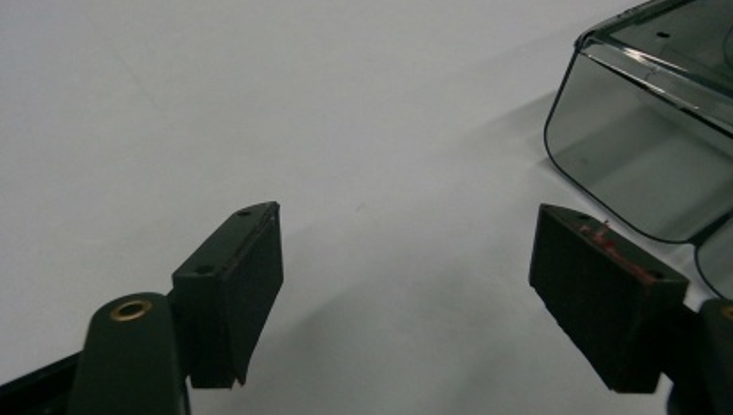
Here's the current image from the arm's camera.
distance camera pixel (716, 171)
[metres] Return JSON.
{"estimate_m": 0.101}
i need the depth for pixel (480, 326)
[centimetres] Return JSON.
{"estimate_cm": 11.3}
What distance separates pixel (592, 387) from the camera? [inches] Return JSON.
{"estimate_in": 4.1}
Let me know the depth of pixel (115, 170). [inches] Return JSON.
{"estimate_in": 5.9}
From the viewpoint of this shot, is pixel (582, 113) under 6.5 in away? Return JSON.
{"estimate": true}
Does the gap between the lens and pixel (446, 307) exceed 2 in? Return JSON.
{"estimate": true}
